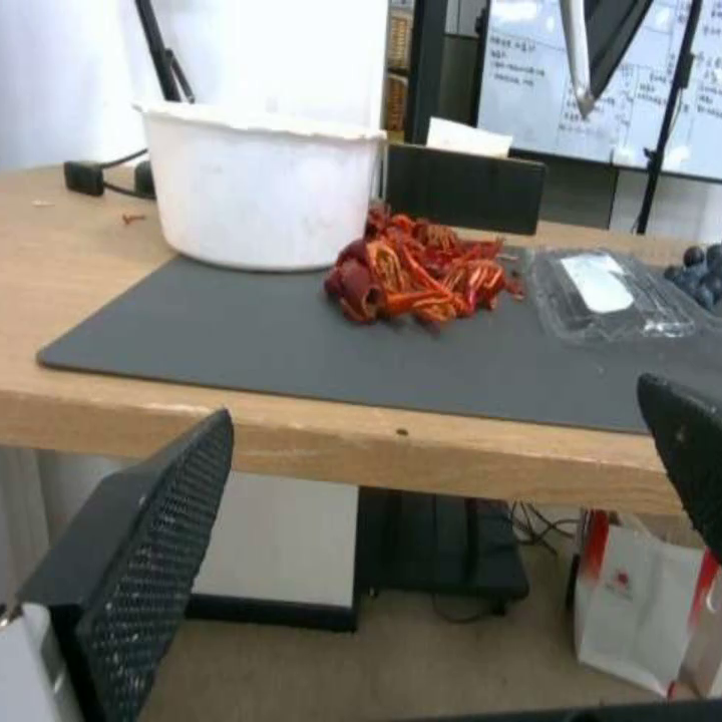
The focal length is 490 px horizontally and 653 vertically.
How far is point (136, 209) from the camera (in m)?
0.562
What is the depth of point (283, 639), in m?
1.104
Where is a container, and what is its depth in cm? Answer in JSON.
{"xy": [263, 192], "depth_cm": 38.0}
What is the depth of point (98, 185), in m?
0.596
